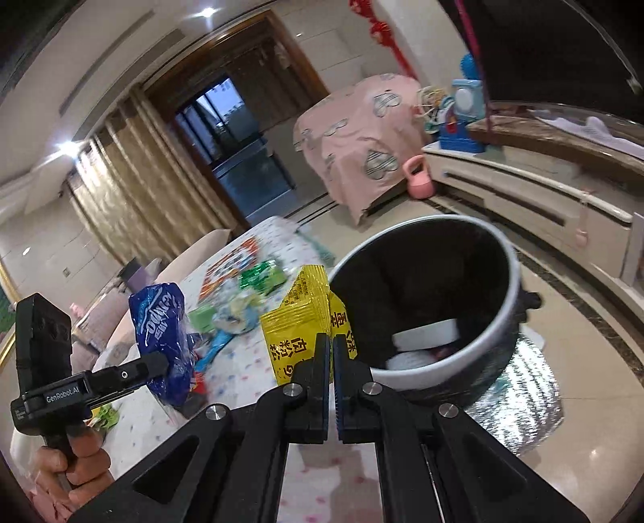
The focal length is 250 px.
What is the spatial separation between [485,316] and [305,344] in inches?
8.73

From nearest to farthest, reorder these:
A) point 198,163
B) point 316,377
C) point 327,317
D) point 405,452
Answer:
1. point 405,452
2. point 316,377
3. point 327,317
4. point 198,163

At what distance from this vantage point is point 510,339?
143 mm

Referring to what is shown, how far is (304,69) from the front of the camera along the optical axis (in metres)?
1.693

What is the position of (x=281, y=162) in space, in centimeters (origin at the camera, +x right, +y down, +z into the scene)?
(-67.6, -169.7, 337.2)

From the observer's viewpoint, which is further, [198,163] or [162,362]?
[198,163]

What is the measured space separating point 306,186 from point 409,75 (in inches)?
94.57

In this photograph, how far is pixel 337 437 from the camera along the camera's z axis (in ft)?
0.540

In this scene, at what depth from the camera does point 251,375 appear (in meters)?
0.270

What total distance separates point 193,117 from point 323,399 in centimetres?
423.3

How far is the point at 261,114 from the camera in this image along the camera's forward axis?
293.2 cm

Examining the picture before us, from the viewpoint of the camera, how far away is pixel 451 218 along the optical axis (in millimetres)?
248

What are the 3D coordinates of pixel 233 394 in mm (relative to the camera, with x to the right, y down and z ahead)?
(-113, 142, 259)

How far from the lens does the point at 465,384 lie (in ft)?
0.472

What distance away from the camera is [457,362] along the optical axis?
0.136m

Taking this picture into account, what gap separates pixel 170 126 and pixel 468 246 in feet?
8.824

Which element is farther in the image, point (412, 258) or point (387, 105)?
point (387, 105)

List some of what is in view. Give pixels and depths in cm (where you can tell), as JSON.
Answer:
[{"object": "yellow packet", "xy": [300, 322], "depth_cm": 12.7}, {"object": "low TV cabinet", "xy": [535, 193]}, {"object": "pink kettlebell", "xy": [419, 179], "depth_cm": 133.0}, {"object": "white-rimmed trash bin", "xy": [483, 346], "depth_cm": 13.3}]
